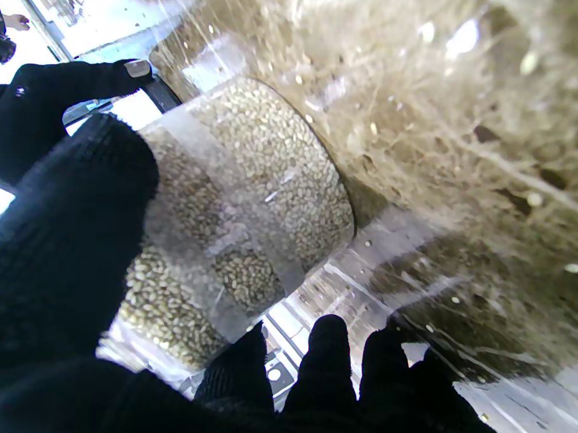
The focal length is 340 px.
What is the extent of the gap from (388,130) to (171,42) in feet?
0.418

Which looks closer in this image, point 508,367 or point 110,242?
point 110,242

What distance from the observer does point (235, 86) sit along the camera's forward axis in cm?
10.9

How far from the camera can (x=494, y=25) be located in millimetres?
49

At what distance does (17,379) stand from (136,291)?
3.8cm

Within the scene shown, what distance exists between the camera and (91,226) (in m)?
0.065

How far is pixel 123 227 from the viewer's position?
7.1 centimetres

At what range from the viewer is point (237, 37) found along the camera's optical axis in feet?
0.363

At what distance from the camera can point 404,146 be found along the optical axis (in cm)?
7.9

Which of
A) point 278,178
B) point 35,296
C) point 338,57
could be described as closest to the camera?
point 35,296

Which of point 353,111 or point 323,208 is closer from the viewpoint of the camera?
point 353,111

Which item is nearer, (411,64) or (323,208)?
(411,64)

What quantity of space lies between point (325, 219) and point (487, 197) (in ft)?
0.164

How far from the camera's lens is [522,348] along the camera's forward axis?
0.089 metres

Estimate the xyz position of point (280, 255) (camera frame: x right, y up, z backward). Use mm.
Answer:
(-2, -12, -103)

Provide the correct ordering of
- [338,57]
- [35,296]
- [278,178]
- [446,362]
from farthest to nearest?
[446,362] → [278,178] → [338,57] → [35,296]

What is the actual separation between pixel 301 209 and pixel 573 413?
0.094 m

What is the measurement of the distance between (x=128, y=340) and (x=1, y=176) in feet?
0.615

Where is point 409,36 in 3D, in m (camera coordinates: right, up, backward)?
(0.022, 0.033, -0.061)

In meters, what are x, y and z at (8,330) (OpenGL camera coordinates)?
(-0.042, -0.017, -0.052)

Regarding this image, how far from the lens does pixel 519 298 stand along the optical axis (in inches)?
3.10

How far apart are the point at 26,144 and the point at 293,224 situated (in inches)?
7.50

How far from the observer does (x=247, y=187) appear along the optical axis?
97mm
